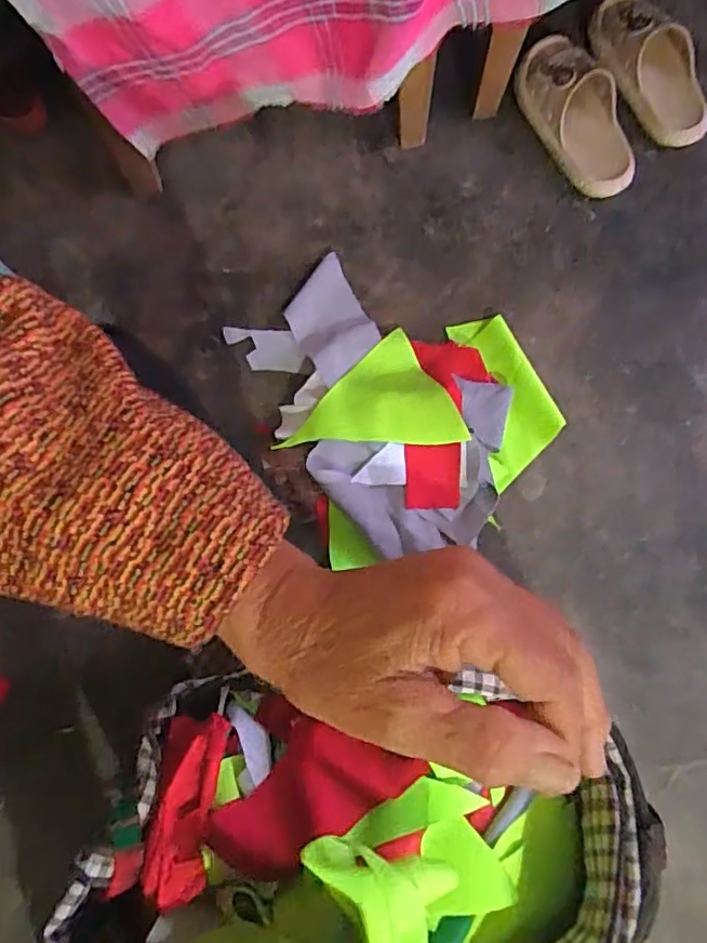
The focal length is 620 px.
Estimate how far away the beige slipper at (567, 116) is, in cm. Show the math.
Edges: (533, 44), (629, 186)
Physical span across the line of sight ≈ 22.0 cm
Apparent span = √((629 − 533)² + (186 − 44)²) = 171 px
Depth = focal length × physical span / apparent span = 620 × 22.0 / 171 = 79.8 cm
